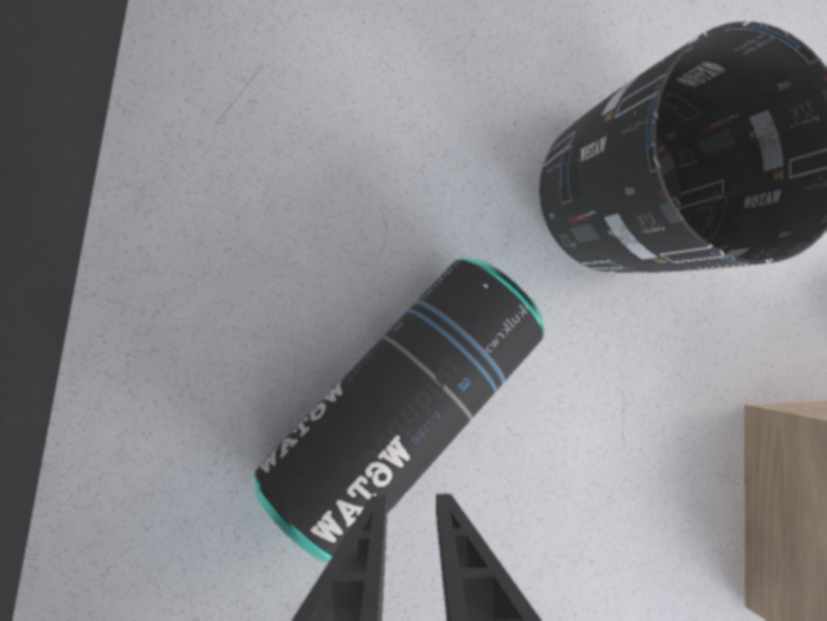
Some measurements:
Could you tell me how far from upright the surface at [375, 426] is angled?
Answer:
70°
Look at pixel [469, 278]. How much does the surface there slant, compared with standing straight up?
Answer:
41°
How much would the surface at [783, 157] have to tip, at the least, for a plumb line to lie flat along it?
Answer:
1°
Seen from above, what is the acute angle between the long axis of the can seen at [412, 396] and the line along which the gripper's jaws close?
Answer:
44°
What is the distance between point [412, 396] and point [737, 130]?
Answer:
197 millimeters
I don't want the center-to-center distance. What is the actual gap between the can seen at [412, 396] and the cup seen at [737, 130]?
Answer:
45 millimeters
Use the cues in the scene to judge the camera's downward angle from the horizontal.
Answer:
76°
